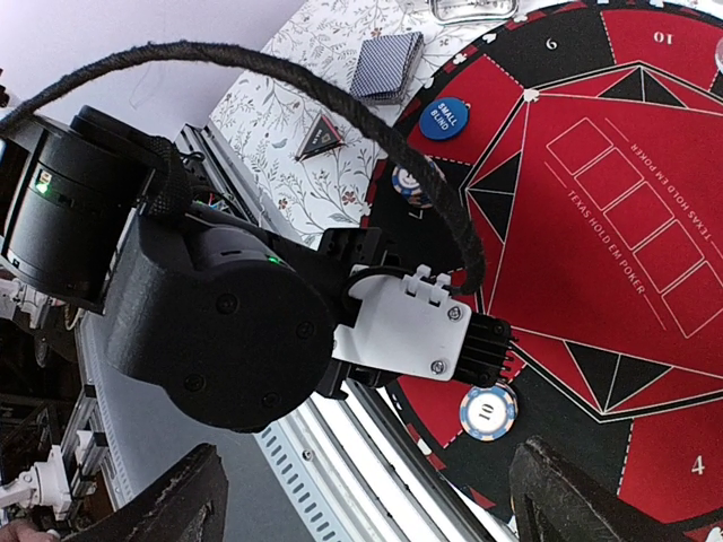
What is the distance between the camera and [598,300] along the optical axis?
0.233 metres

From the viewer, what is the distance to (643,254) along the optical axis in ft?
0.726

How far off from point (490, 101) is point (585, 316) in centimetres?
20.6

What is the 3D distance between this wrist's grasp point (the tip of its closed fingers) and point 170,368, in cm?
6.0

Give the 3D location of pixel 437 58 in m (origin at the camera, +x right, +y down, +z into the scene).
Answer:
(0.079, -0.224, 0.364)

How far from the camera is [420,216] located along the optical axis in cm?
32.7

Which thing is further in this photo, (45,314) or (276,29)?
(45,314)

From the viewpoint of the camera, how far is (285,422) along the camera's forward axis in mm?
349

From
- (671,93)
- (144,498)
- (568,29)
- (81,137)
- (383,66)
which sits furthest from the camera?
(383,66)

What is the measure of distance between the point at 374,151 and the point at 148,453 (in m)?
0.522

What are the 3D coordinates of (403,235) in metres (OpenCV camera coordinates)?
(0.035, -0.029, 0.332)

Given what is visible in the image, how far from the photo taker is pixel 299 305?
0.367ft

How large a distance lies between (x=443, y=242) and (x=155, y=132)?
0.605 metres

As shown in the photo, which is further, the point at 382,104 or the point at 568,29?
the point at 382,104

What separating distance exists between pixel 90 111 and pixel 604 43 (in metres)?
0.392

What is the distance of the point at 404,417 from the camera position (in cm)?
28.8

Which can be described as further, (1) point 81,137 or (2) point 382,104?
(2) point 382,104

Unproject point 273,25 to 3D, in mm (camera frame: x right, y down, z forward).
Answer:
(-167, -454, 609)

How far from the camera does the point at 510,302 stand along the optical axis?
0.879 feet

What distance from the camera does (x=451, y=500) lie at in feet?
0.825

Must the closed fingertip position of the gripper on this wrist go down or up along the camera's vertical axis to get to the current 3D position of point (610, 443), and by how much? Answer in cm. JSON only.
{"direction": "down", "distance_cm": 6.5}

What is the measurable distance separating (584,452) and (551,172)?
0.209 meters

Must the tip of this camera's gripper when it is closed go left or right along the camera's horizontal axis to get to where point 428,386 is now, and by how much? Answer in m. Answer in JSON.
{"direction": "right", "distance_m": 0.049}

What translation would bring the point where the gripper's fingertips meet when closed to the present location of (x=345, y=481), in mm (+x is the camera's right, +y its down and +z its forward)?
(-17, 133, 206)

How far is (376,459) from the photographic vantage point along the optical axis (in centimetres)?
29.3

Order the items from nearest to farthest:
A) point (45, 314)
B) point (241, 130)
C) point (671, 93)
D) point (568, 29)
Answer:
1. point (671, 93)
2. point (568, 29)
3. point (241, 130)
4. point (45, 314)

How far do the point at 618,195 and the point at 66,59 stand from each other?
0.764 m
